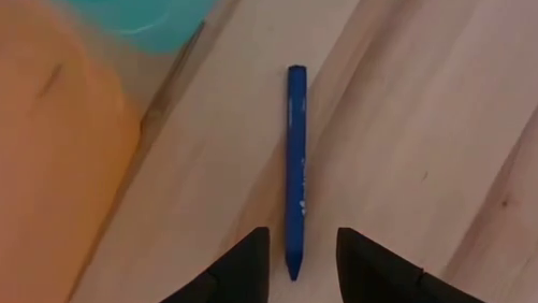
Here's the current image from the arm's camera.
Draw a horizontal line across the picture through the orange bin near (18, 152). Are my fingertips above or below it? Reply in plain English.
In the picture, the fingertips are below the orange bin near (18, 152).
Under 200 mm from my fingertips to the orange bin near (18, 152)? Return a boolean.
True
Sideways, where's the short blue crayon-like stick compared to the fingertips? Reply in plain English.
Roughly 2 mm to the left for the short blue crayon-like stick.
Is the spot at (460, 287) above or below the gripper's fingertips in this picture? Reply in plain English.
In the picture, the spot at (460, 287) is below the gripper's fingertips.
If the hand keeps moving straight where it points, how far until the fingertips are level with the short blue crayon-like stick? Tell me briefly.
It's 40 mm.
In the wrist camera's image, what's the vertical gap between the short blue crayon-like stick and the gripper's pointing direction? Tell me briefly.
About 21 mm up.
